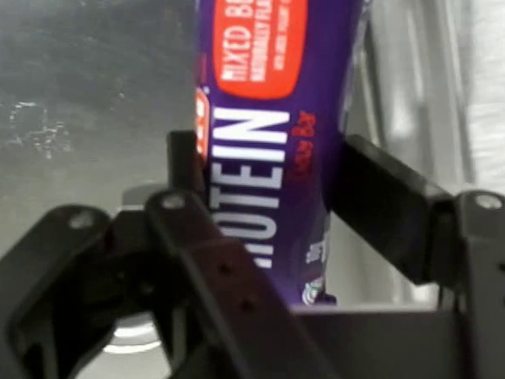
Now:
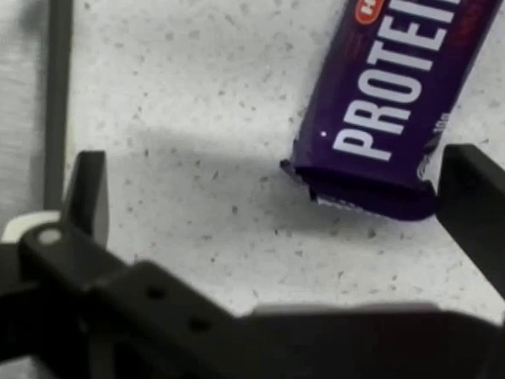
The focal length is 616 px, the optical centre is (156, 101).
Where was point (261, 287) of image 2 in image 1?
out of view
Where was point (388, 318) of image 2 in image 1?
on the gripper
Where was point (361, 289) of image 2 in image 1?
out of view
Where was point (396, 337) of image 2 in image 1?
on the gripper
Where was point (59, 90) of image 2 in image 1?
out of view
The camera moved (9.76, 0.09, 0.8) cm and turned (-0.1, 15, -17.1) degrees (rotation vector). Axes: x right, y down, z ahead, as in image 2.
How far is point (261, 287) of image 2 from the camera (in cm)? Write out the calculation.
Match in image 1: out of view, so can't triangulate
Depth by eye ≈ 22.3 cm
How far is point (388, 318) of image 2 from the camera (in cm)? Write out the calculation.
Match in image 1: it moves with the camera, so can't triangulate
Depth by eye ≈ 9.3 cm
